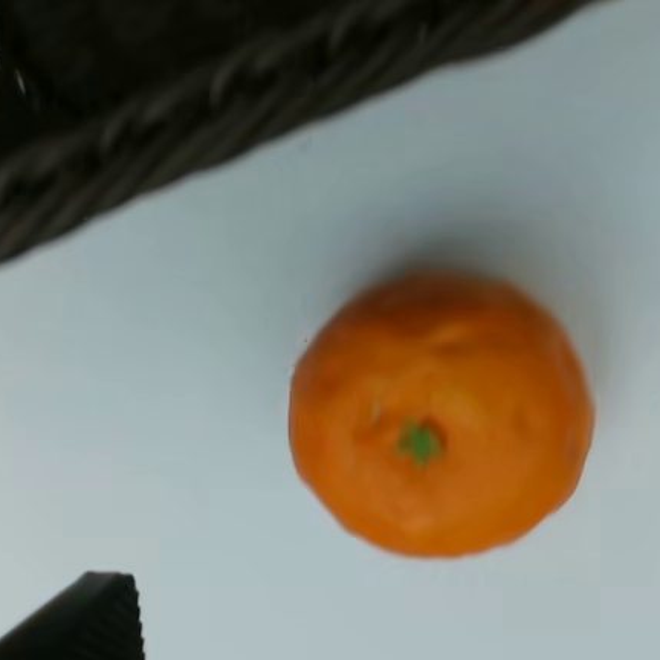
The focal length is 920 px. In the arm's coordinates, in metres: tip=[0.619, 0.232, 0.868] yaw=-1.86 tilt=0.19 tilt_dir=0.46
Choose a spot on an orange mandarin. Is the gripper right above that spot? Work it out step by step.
Orange mandarin: at (439, 413)
Going straight down, the gripper lands at: (473, 415)
Gap right in the image: about -0.007 m
Gap up in the image: about 0.000 m
Image right, in the arm's axes = (cos(yaw), sin(yaw)) = (cos(-1.86), sin(-1.86)) = (-0.285, -0.958)
Image up, in the arm's axes = (-sin(yaw), cos(yaw)) = (0.958, -0.285)
Move = gap right * image right + gap up * image up = -0.007 * (-0.285, -0.958) + 0.000 * (0.958, -0.285) = (0.002, 0.007) m
Target = tip + move = (0.619, 0.232) + (0.002, 0.007) = (0.621, 0.239) m
Distance to move = sqrt(0.002^2 + 0.007^2) = 0.007 m
Lined up (within 0.02 m)? 0.007 < 0.02, so yes
